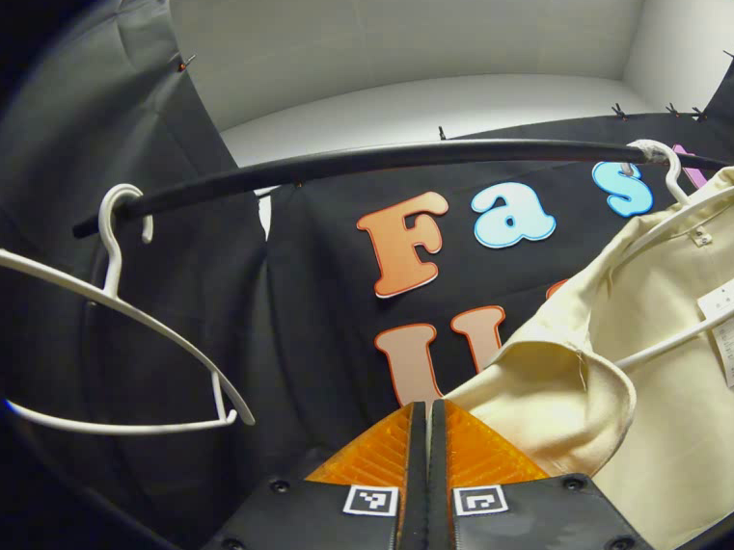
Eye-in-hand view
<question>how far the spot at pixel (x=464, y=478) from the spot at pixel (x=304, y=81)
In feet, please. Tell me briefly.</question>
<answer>Approximately 7.4 feet.</answer>
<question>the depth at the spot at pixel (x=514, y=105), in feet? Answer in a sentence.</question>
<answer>I'd say 4.7 feet.</answer>
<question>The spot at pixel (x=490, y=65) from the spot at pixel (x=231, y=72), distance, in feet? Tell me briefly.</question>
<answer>Approximately 5.8 feet.</answer>
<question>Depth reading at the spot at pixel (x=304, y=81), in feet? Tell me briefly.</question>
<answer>5.4 feet.</answer>
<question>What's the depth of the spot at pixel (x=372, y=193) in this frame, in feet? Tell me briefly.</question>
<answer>Around 3.3 feet.</answer>
